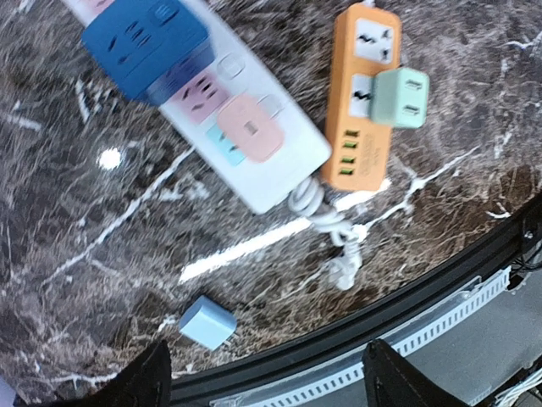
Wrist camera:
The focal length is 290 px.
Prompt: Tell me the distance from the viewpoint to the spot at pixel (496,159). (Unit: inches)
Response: 10.9

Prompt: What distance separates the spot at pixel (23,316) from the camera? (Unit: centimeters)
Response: 26.4

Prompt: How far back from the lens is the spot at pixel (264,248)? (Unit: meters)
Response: 0.271

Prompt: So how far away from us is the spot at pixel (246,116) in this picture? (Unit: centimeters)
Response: 16.7

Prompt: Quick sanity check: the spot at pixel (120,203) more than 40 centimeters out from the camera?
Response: nope

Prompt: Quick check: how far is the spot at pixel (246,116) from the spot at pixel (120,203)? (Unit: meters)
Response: 0.151

